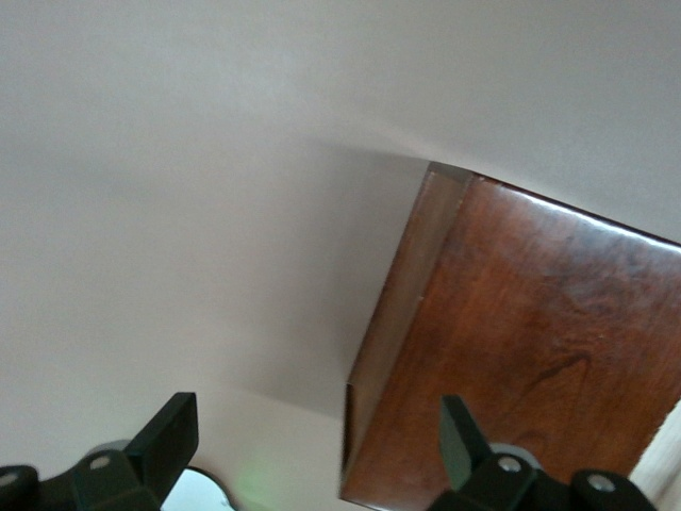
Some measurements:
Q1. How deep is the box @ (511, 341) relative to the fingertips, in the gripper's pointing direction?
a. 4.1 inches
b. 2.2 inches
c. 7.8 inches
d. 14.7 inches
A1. c. 7.8 inches

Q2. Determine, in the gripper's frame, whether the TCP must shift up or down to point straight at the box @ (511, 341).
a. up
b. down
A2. b. down

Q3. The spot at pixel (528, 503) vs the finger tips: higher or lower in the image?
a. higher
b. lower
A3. b. lower

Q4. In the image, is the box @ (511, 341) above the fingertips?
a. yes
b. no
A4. a. yes

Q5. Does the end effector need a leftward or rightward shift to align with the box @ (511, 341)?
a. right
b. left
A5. a. right

